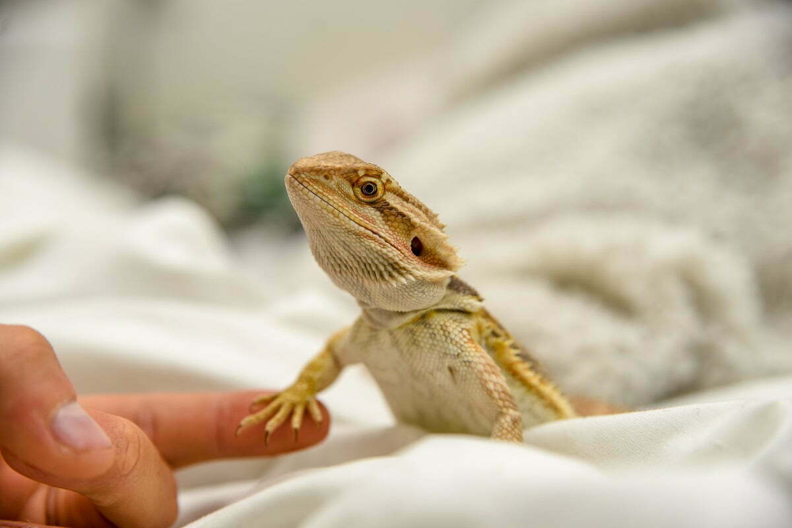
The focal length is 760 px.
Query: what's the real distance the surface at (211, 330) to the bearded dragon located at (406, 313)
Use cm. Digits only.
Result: 10.8
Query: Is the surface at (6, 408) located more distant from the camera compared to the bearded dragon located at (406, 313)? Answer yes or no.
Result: No.
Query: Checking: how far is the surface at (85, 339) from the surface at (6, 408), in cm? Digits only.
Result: 9.9
